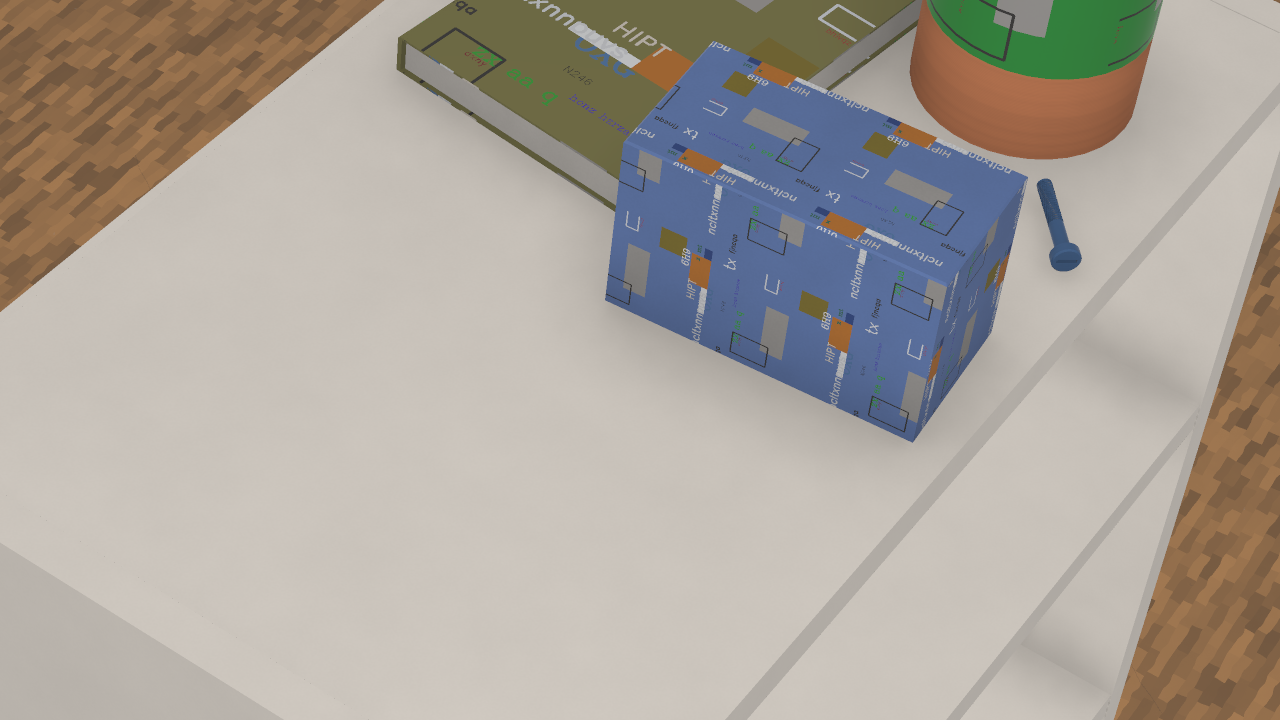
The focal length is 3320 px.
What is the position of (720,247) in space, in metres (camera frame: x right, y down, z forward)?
(0.027, -0.038, 1.131)

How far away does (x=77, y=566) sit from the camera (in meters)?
1.071

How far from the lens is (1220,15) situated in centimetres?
132.1

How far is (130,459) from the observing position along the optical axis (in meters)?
1.106

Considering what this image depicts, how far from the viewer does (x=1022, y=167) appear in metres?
1.247

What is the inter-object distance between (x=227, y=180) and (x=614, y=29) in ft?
0.527

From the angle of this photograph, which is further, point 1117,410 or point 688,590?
point 1117,410

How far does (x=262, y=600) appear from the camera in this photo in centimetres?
106.9

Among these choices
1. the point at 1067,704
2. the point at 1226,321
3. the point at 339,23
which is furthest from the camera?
the point at 339,23

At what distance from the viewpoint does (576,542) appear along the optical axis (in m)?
1.098

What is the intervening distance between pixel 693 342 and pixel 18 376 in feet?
0.766

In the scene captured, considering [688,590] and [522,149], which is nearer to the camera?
[688,590]

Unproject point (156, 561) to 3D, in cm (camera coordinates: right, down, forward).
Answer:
(-15.7, 6.5, 107.6)

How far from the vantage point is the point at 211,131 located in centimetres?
318.2

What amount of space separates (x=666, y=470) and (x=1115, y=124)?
250 millimetres

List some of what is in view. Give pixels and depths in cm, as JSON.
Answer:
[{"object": "bolt", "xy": [1062, 248], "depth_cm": 120.2}]

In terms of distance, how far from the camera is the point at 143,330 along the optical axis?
1.148 meters

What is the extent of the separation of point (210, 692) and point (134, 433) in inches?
4.21
